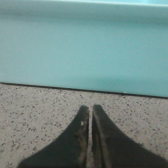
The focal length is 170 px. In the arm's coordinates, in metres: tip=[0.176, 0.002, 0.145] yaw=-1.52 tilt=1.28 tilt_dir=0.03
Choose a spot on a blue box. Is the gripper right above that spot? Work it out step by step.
Blue box: at (90, 45)
Going straight down, the gripper lands at: (84, 159)
Offset right in the picture ≈ -0.002 m
Offset up in the picture ≈ 0.078 m
Picture right, in the arm's axes = (cos(yaw), sin(yaw)) = (cos(-1.52), sin(-1.52)) = (0.051, -0.999)
Picture up, in the arm's axes = (-sin(yaw), cos(yaw)) = (0.999, 0.051)
Move = offset right × picture right + offset up × picture up = -0.002 × (0.051, -0.999) + 0.078 × (0.999, 0.051) = (0.078, 0.006) m
Target = tip + move = (0.176, 0.002) + (0.078, 0.006) = (0.254, 0.008) m
Distance to move = √(0.078² + 0.006²) = 0.078 m
Lined up (within 0.02 m)? 0.078 ≥ 0.02, so no
